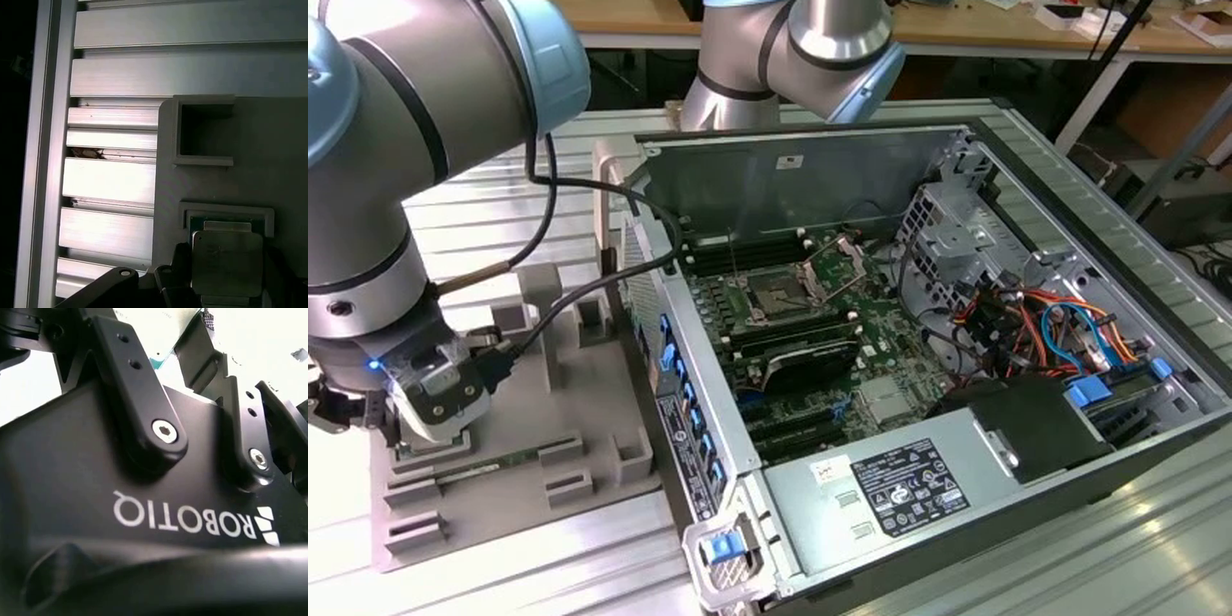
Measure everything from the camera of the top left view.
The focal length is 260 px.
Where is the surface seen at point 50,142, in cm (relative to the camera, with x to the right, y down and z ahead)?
(-7.2, -0.8, 17.3)

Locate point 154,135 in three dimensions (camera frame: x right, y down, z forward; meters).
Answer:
(0.000, -0.012, 0.162)

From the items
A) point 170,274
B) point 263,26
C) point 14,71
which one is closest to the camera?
point 170,274

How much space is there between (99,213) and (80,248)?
0.028m

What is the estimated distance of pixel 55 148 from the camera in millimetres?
172

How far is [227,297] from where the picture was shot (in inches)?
5.77

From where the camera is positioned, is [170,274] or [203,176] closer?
[170,274]

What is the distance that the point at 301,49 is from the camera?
5.60 inches

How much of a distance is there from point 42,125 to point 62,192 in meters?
0.048

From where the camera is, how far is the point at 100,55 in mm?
173

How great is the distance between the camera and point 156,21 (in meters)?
0.164

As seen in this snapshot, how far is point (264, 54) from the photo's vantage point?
0.481 feet

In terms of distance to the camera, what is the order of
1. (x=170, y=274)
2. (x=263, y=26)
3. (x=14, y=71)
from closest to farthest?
(x=170, y=274), (x=263, y=26), (x=14, y=71)

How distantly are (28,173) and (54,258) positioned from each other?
0.060 m

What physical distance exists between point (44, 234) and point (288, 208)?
0.515 feet

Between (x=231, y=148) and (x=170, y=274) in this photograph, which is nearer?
(x=170, y=274)

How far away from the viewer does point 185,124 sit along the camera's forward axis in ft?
0.524

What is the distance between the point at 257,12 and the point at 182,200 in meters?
0.118

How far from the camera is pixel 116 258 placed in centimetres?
16.3

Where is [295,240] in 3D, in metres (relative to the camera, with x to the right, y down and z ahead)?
(0.082, 0.050, 0.148)

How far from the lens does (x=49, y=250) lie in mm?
169

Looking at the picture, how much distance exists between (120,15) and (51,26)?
48mm
